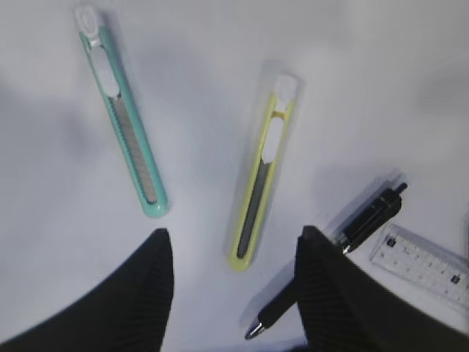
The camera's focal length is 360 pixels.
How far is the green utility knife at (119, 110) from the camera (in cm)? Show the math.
True span ≈ 1.7 cm
Edges: (108, 115), (135, 105)
Apparent span = sqrt((135 - 108)^2 + (115 - 105)^2) = 29 px
Distance = focal length * true span / apparent span = 360 * 1.7 / 29 = 21.1 cm
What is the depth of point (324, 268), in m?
0.090
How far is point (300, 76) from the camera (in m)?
0.226
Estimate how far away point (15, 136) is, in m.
0.223
